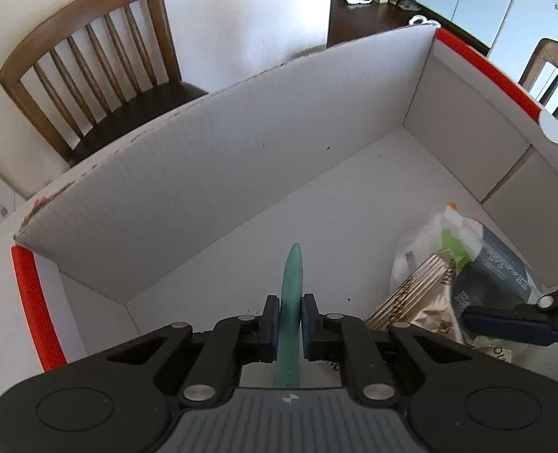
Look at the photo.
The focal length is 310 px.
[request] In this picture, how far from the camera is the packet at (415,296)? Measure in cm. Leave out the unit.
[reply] 14.6
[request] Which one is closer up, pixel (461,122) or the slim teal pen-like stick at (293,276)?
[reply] slim teal pen-like stick at (293,276)
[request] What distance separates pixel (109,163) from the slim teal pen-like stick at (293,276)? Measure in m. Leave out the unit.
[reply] 0.100
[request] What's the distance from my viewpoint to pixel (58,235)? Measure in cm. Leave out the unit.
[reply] 10.9
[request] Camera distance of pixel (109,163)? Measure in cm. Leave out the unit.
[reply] 10.7
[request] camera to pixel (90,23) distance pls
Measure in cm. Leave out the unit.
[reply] 52.2
